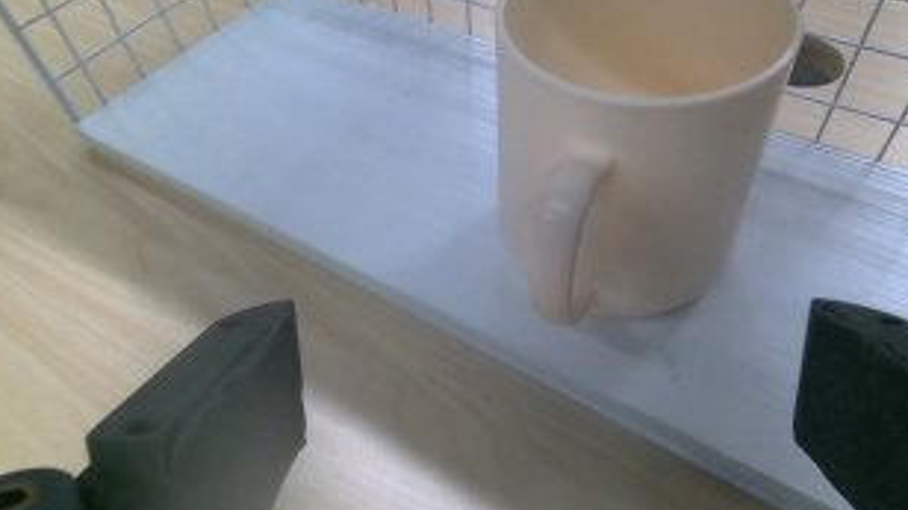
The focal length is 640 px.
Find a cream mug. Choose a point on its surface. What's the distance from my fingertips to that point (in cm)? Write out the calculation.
Where the fingertips would meet: pixel (541, 343), depth ≈ 11.2 cm
Cream mug: pixel (647, 28), depth ≈ 21.0 cm
Forward = object depth − fingertip depth = 21.0 − 11.2 = 9.8 cm
Right of the fingertips ≈ 4.3 cm
Down from the fingertips ≈ -9.7 cm
Distance = √(forward² + right² + down²) = √(9.8² + 4.3² + (-9.7)²) = 14.4 cm
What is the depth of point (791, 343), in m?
0.211
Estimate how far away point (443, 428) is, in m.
0.217
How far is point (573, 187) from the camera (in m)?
0.151
